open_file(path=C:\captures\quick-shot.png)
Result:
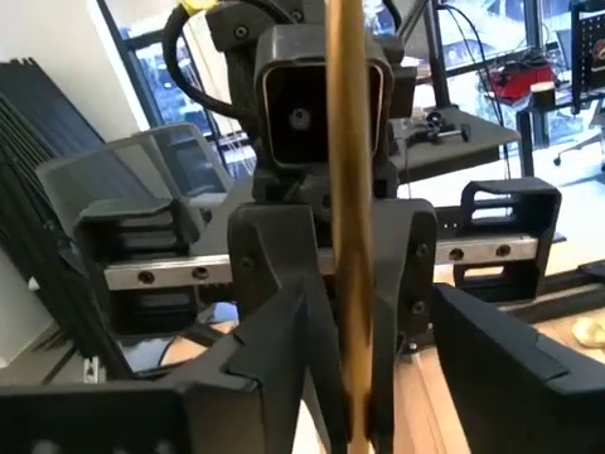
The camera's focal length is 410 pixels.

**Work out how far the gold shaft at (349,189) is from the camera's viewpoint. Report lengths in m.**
0.09

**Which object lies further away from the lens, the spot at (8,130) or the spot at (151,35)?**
spot at (151,35)

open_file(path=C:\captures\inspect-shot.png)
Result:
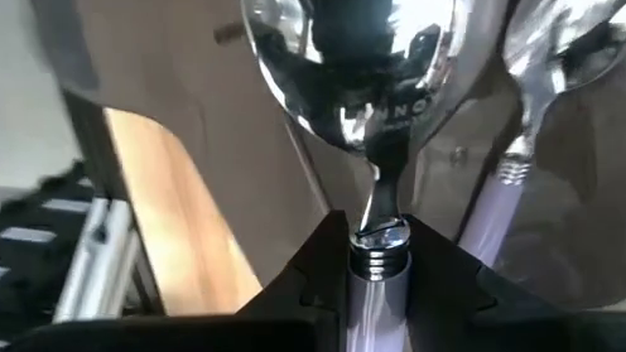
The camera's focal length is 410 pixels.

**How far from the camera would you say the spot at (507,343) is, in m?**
0.05

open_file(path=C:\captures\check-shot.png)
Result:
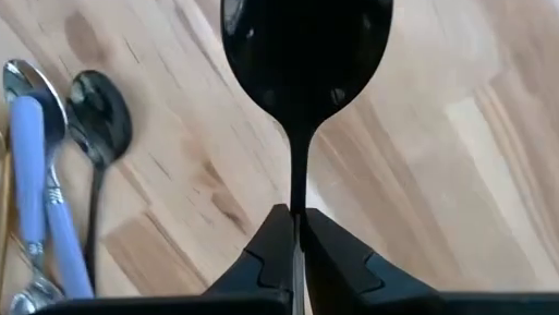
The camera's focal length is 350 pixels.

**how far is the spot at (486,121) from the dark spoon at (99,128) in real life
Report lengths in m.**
0.23

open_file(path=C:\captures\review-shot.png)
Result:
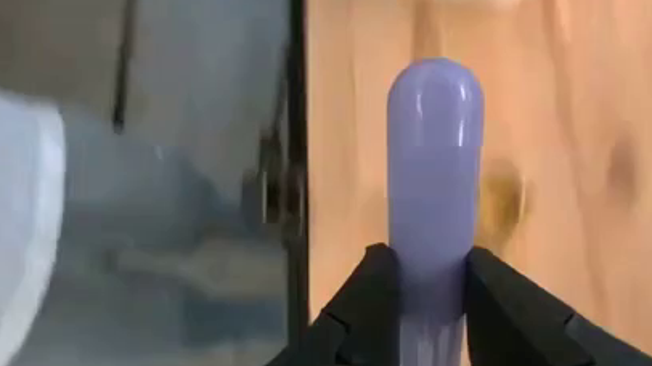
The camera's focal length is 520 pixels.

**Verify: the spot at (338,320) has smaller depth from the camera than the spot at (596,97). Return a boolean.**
true

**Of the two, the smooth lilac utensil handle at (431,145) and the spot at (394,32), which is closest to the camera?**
smooth lilac utensil handle at (431,145)

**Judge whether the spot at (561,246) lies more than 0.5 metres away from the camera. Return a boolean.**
false

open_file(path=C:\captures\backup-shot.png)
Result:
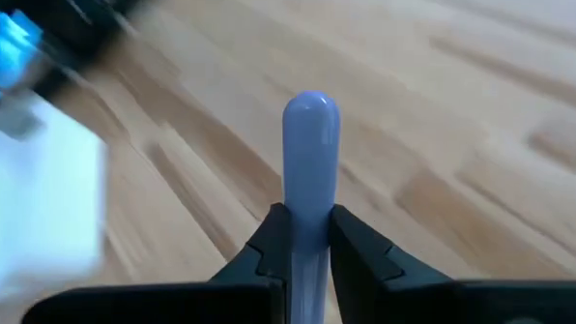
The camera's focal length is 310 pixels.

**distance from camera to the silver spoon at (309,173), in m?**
0.09

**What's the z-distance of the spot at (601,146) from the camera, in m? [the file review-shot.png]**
0.33

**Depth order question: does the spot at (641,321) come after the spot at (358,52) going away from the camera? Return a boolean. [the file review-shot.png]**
false

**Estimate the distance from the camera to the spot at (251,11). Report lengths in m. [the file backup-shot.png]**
0.38

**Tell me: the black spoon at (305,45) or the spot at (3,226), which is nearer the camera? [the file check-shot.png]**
black spoon at (305,45)

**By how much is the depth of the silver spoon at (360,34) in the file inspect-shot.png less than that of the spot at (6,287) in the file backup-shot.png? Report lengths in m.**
0.22

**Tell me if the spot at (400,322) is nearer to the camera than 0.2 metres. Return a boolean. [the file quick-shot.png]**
true

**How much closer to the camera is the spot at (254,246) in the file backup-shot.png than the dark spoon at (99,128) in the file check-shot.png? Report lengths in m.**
0.13

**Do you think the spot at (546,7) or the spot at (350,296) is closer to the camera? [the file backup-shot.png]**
spot at (350,296)

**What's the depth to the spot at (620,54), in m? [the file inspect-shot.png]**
0.13

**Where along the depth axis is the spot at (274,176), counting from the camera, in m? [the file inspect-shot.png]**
0.19

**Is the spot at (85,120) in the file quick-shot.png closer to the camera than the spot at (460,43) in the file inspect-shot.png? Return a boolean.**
false

